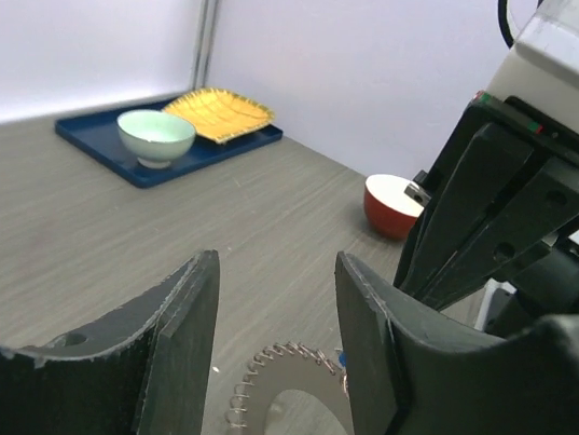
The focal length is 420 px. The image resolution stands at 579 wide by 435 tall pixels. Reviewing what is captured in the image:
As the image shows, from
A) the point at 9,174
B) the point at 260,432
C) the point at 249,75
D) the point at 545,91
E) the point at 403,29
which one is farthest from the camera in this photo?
the point at 249,75

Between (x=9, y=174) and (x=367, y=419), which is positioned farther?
(x=9, y=174)

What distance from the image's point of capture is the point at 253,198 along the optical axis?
0.620 metres

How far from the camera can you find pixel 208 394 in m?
0.352

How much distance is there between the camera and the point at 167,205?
1.816 ft

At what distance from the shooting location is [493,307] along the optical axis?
531mm

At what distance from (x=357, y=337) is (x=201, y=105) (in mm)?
760

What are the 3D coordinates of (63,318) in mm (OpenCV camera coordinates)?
(-202, 90, 375)

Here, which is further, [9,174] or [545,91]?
[9,174]

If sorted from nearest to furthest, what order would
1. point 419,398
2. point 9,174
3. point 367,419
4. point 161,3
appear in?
point 419,398
point 367,419
point 9,174
point 161,3

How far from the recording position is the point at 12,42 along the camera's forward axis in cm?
61.2

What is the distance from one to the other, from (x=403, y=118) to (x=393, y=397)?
73.7 cm

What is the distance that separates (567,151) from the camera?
16.2 centimetres

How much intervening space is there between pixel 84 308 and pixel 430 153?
606 millimetres

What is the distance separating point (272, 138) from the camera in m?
0.792

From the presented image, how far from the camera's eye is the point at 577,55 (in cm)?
12.8

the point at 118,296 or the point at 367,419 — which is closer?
the point at 367,419

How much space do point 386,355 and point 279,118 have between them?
85.4 cm

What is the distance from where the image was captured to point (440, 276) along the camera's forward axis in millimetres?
198

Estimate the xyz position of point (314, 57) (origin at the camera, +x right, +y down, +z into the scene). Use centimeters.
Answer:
(4.7, -30.7, 80.7)

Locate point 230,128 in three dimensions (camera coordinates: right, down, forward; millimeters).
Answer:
(-104, -154, 736)

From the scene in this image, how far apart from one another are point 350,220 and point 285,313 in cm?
23.2

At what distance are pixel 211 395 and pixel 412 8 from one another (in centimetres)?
65.0
